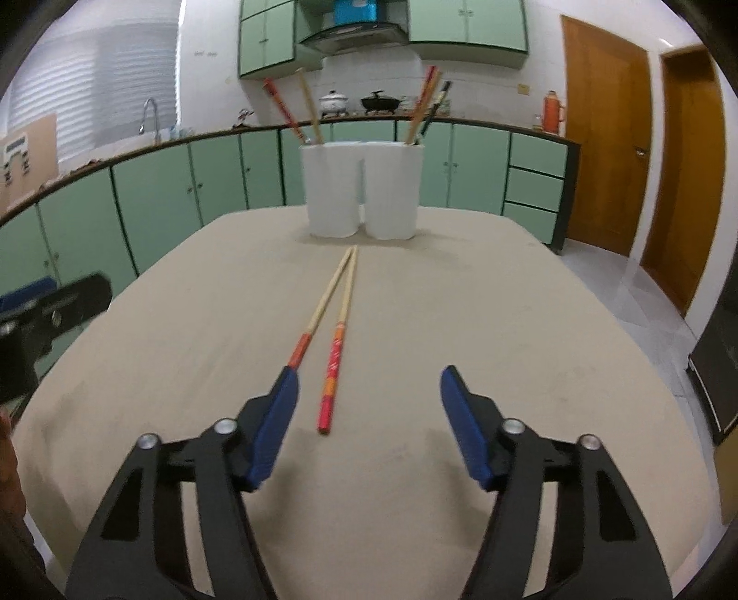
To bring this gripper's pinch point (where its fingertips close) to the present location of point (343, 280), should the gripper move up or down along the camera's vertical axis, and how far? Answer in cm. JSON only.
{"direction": "up", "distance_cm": 5.7}

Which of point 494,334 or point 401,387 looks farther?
point 494,334

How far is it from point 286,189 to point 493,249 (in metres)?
2.125

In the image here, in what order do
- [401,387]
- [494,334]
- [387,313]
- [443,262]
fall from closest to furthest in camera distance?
[401,387] → [494,334] → [387,313] → [443,262]

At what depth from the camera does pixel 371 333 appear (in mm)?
206

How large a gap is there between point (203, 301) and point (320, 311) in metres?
0.126

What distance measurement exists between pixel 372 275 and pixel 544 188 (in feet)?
5.631

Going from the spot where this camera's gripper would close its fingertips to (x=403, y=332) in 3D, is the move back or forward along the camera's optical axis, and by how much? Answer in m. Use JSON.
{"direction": "forward", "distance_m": 0.078}

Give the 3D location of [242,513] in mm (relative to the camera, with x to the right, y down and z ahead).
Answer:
(-29, 47, 46)

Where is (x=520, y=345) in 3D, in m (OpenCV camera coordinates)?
(0.113, 0.032, 0.191)

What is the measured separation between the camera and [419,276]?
276mm

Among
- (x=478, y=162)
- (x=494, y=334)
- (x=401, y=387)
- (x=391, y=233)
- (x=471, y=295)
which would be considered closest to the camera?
(x=401, y=387)

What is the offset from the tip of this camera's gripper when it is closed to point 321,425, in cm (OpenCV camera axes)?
(-2.7, 2.7, 0.7)

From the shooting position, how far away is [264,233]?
39.2 cm

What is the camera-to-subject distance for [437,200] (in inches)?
69.01

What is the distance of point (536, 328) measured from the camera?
206 mm

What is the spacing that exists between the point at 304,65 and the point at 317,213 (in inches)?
95.98

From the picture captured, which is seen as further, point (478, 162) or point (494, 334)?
point (478, 162)

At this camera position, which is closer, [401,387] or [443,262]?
[401,387]

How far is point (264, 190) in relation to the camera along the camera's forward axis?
1906mm

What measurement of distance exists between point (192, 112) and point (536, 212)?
260.3 cm

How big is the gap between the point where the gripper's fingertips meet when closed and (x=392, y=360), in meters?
0.056

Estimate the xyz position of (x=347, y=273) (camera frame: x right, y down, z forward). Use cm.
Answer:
(-2.3, -2.8, 28.0)

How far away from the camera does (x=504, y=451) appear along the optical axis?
0.066 metres

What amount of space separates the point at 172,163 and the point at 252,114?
1391 millimetres

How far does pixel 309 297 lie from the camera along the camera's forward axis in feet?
0.809

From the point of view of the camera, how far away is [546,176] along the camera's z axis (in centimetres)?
137.9
